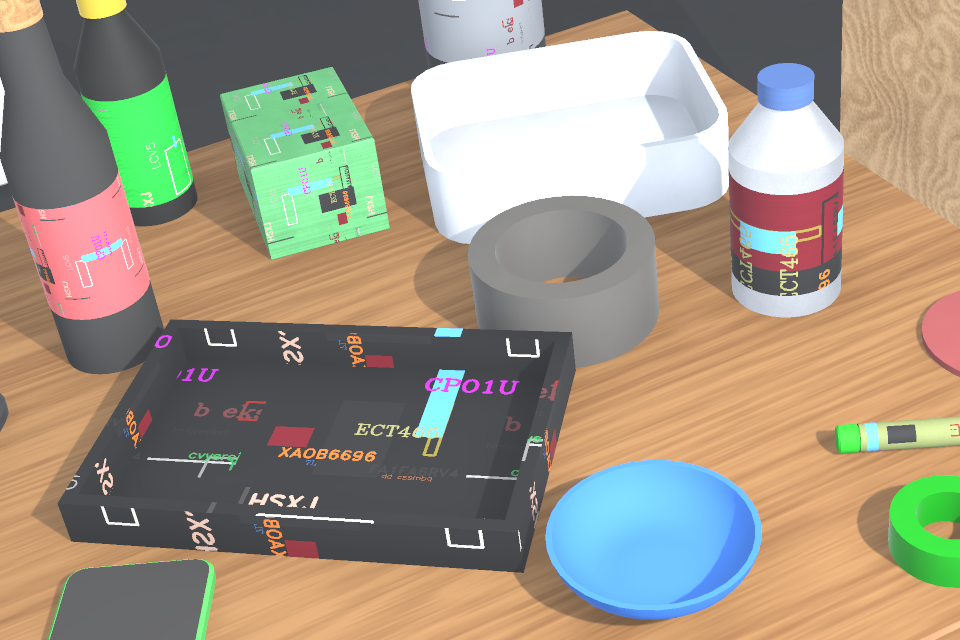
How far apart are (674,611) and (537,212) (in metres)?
0.308

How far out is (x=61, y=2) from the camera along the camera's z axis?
3.050 m

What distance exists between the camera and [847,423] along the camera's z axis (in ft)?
2.655

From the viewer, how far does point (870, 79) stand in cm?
135.7

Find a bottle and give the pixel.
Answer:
(72, 204)

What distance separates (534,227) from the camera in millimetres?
924

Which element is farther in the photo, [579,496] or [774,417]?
[774,417]

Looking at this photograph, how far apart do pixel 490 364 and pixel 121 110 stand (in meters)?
0.315

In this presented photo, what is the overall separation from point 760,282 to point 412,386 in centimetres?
20.5

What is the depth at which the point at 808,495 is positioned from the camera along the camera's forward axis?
76.9 centimetres

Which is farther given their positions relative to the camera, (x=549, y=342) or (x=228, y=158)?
(x=228, y=158)

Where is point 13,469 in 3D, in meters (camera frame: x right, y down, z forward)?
(-0.257, 0.082, 0.858)

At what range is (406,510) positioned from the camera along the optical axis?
31.09 inches

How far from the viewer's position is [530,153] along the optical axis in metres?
1.070

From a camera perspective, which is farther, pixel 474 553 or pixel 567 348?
pixel 567 348

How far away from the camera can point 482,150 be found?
108.1cm

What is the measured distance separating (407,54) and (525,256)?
5.929 ft

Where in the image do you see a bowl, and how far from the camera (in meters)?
(654, 539), 0.751 meters

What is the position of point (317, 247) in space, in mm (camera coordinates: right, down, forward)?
(-105, -47, 1007)
